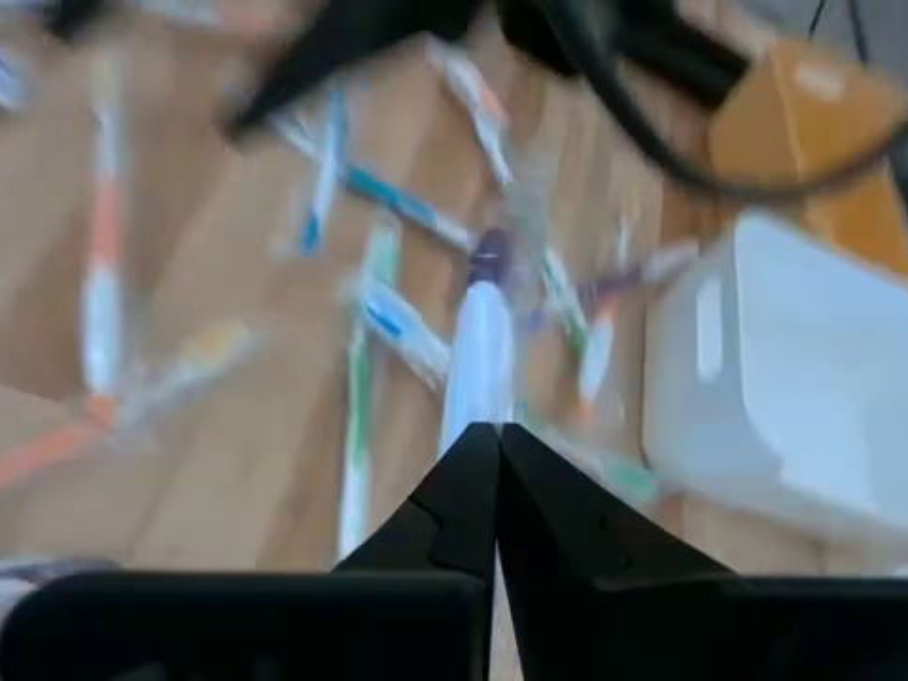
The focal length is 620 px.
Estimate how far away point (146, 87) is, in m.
0.31
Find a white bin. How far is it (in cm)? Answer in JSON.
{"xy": [818, 366], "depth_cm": 40.8}
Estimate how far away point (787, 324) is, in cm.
39.3
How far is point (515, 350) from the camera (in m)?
0.33
